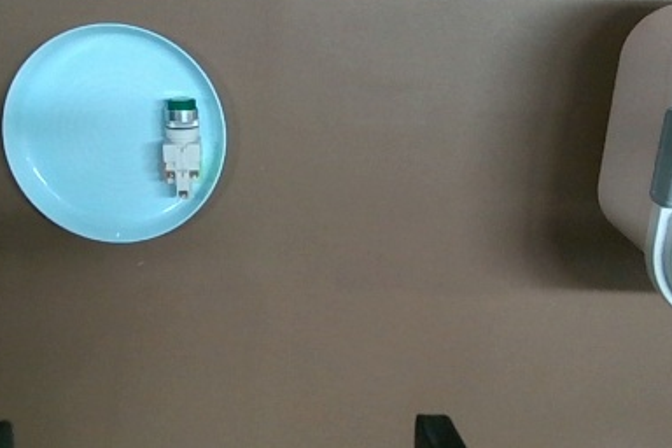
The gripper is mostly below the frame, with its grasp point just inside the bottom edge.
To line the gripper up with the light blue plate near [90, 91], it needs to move 13.4 centimeters to the left.
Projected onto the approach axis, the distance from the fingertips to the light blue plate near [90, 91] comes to 41.3 centimeters.
